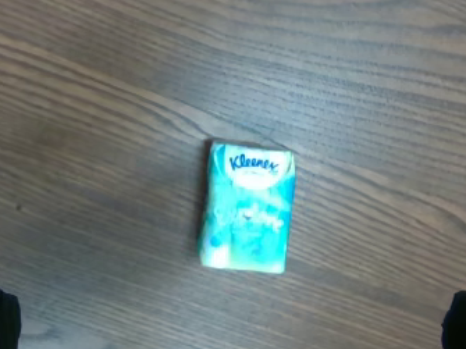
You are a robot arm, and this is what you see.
How far off is the pale green packet at (251, 173) from the hand's fingertips?
[A] 0.314 m [B] 0.175 m
[B] 0.175 m
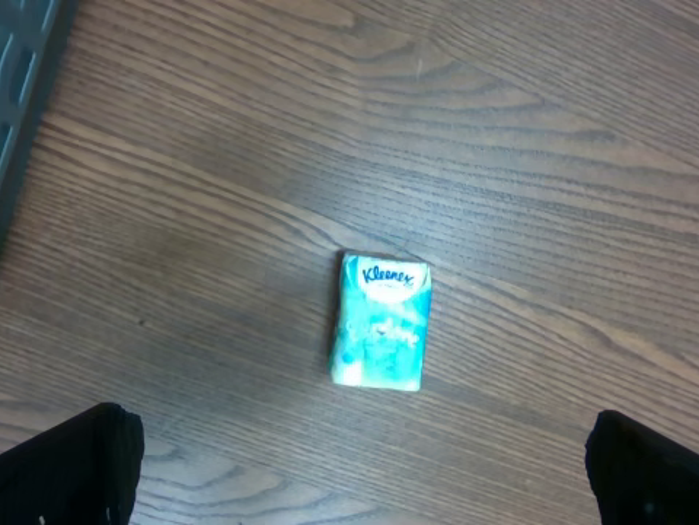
How far off is the pale green packet at (379, 349) from the hand's fingertips?
[A] 0.174 m [B] 0.083 m
[A] 0.174 m
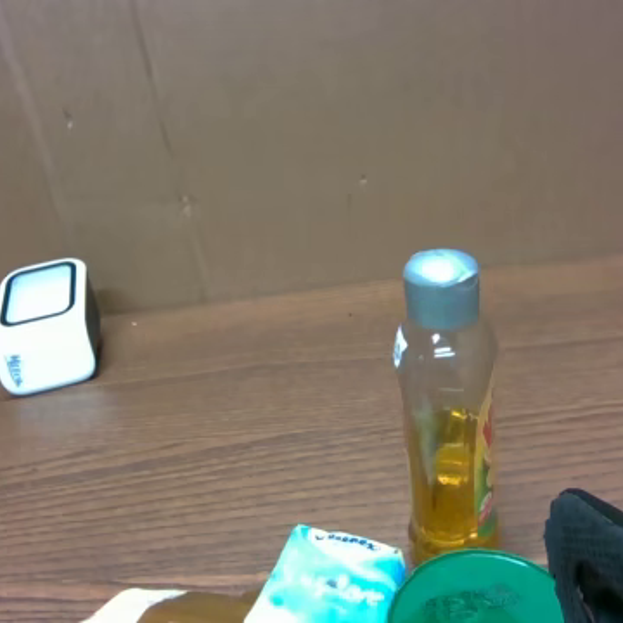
How far off is the green-lidded jar at (478, 585) from the hand's fingertips?
[A] 0.131 m [B] 0.085 m
[A] 0.131 m
